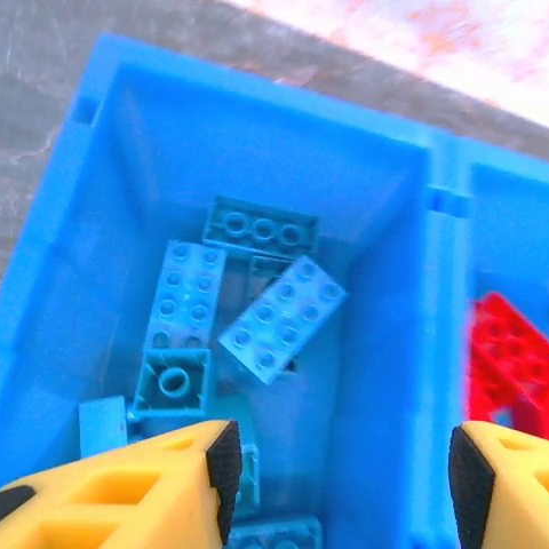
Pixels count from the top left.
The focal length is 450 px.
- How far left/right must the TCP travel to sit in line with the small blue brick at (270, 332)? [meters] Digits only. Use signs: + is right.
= -0.037
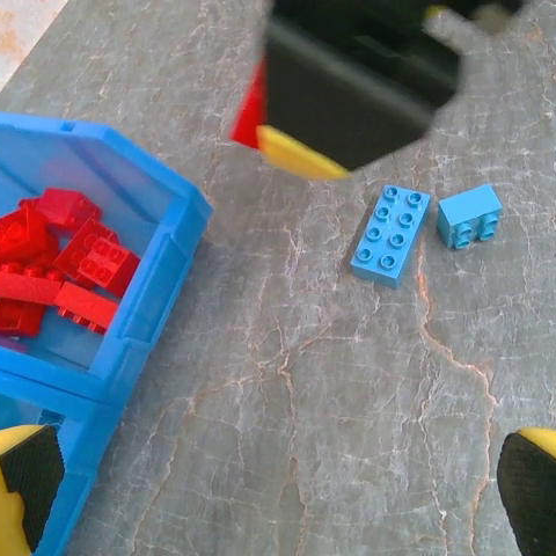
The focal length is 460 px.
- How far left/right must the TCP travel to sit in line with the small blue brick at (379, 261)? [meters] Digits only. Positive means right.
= +0.062
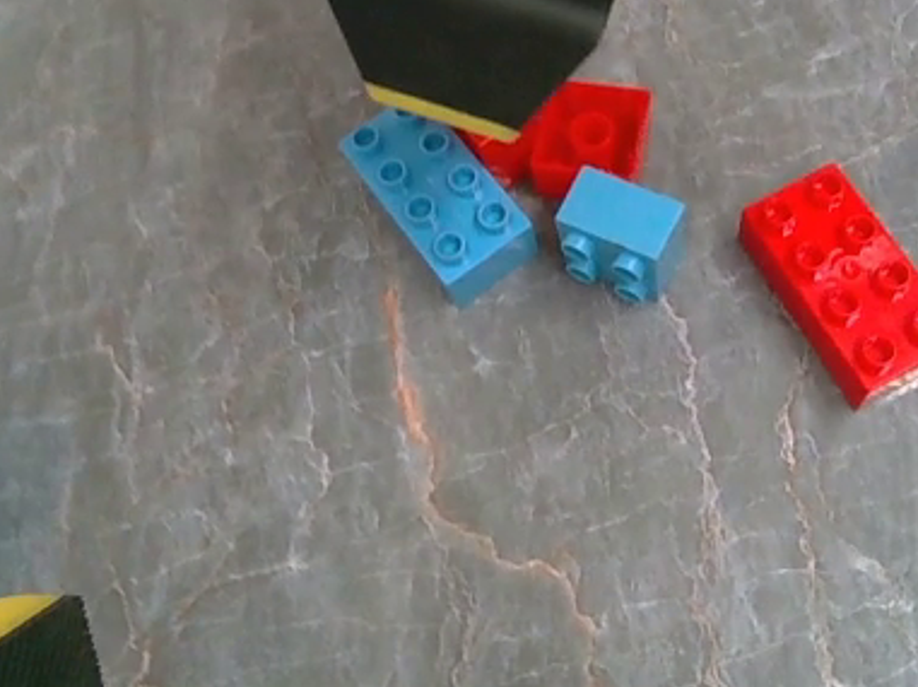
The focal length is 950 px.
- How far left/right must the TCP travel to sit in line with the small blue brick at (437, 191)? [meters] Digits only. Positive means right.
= -0.036
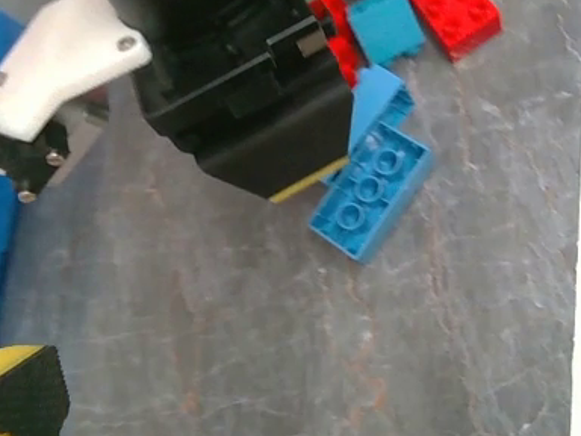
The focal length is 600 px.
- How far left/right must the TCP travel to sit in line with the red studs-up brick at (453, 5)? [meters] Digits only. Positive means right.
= +0.052
